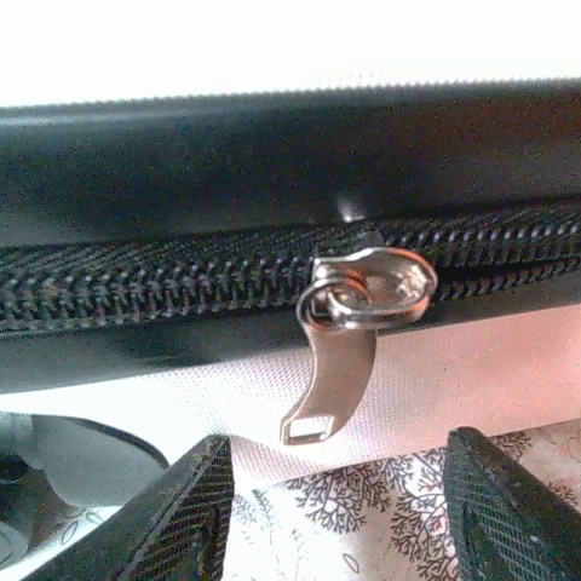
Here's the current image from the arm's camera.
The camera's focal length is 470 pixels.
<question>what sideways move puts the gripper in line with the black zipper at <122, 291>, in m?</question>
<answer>0.032 m left.</answer>
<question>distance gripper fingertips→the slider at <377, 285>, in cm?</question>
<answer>4.2 cm.</answer>
